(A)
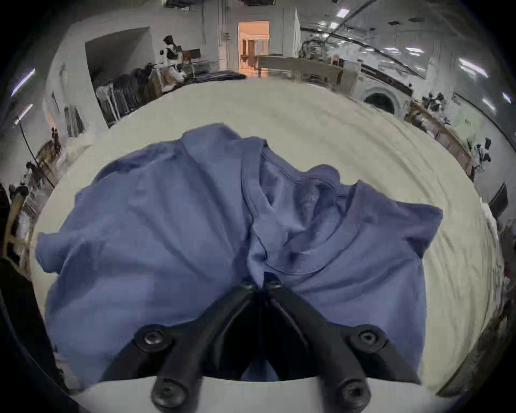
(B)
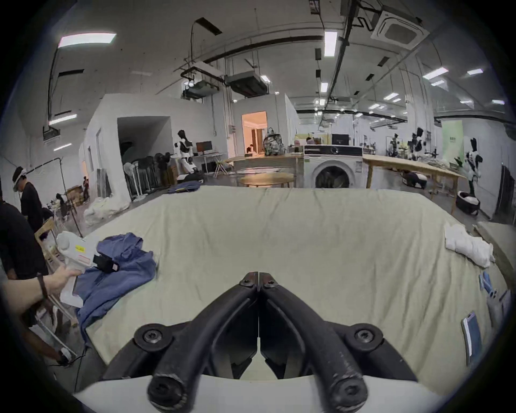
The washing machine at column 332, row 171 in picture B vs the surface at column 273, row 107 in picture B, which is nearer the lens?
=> the washing machine at column 332, row 171 in picture B
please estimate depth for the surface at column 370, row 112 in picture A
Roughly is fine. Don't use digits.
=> forty-one centimetres
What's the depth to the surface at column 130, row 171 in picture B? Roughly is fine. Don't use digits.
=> three hundred eleven centimetres
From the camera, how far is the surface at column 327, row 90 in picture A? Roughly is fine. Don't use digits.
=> fifty-six centimetres
